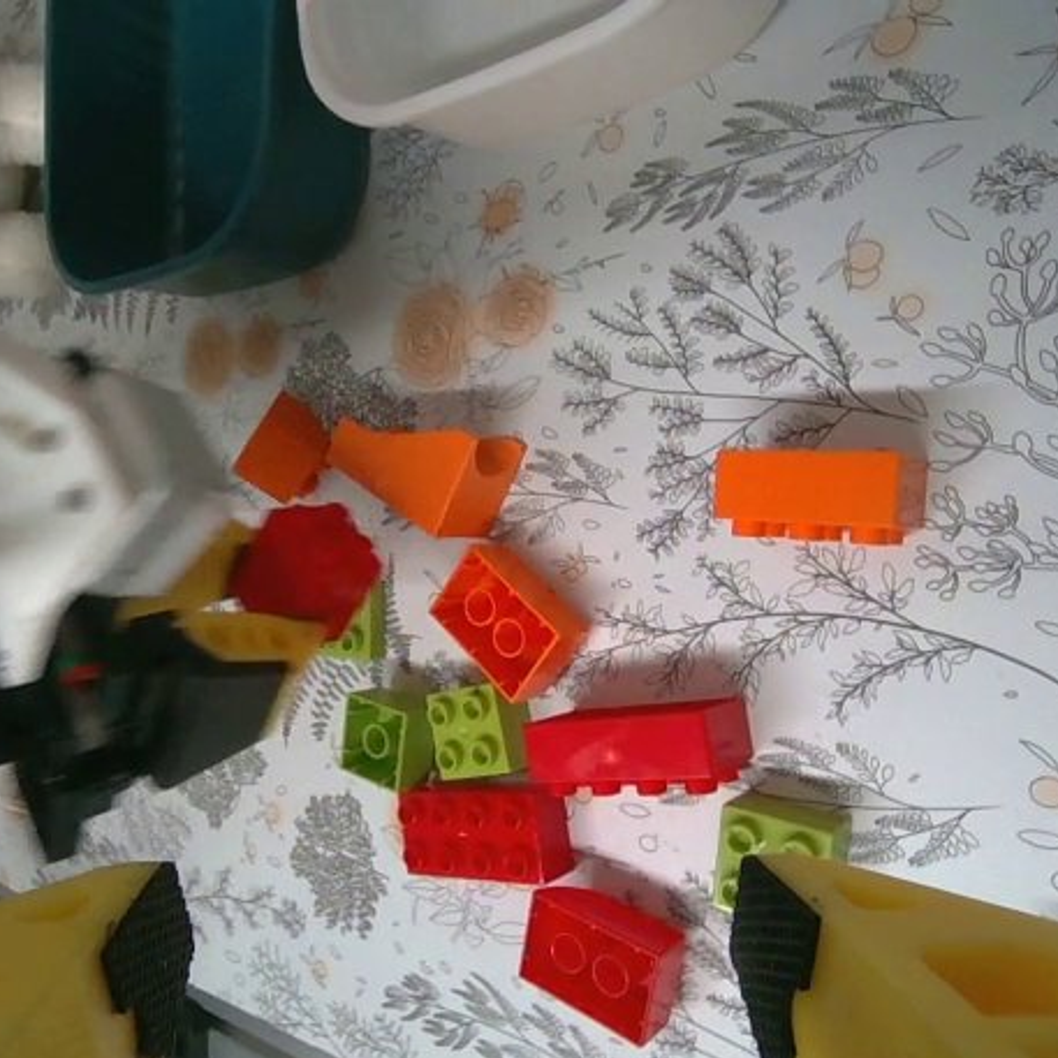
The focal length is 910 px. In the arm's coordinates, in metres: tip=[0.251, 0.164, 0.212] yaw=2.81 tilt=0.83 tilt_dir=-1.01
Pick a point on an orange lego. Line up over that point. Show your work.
Orange lego: pixel (802, 496)
Where the gripper would land: (928, 700)
Offset right in the image ≈ -0.021 m
Offset up in the image ≈ 0.056 m
Image right, in the arm's axes = (cos(yaw), sin(yaw)) = (cos(2.81), sin(2.81)) = (-0.946, 0.326)
Image up, in the arm's axes = (-sin(yaw), cos(yaw)) = (-0.326, -0.946)
Move = offset right × image right + offset up × image up = -0.021 × (-0.946, 0.326) + 0.056 × (-0.326, -0.946) = (0.002, -0.060) m
Target = tip + move = (0.251, 0.164) + (0.002, -0.060) = (0.253, 0.104) m
Distance to move = √(0.002² + (-0.060)²) = 0.060 m
Lined up before moving (within 0.02 m)? 0.060 ≥ 0.02, so no
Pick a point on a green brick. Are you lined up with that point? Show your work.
Green brick: pixel (760, 823)
Where the gripper would land: (928, 700)
Offset right in the image ≈ -0.041 m
Offset up in the image ≈ -0.035 m
Image right, in the arm's axes = (cos(yaw), sin(yaw)) = (cos(2.81), sin(2.81)) = (-0.946, 0.326)
Image up, in the arm's axes = (-sin(yaw), cos(yaw)) = (-0.326, -0.946)
Move = offset right × image right + offset up × image up = -0.041 × (-0.946, 0.326) + (-0.035) × (-0.326, -0.946) = (0.050, 0.020) m
Target = tip + move = (0.251, 0.164) + (0.050, 0.020) = (0.301, 0.184) m
Distance to move = √(0.050² + 0.020²) = 0.054 m
Lined up (within 0.02 m)? 0.054 ≥ 0.02, so no
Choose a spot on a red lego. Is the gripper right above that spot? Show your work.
Red lego: pixel (596, 950)
Where the gripper would land: (928, 700)
Offset right in the image ≈ -0.095 m
Offset up in the image ≈ -0.083 m
Image right, in the arm's axes = (cos(yaw), sin(yaw)) = (cos(2.81), sin(2.81)) = (-0.946, 0.326)
Image up, in the arm's axes = (-sin(yaw), cos(yaw)) = (-0.326, -0.946)
Move = offset right × image right + offset up × image up = -0.095 × (-0.946, 0.326) + (-0.083) × (-0.326, -0.946) = (0.117, 0.048) m
Target = tip + move = (0.251, 0.164) + (0.117, 0.048) = (0.368, 0.212) m
Distance to move = √(0.117² + 0.048²) = 0.126 m
Lined up (within 0.02 m)? 0.126 ≥ 0.02, so no
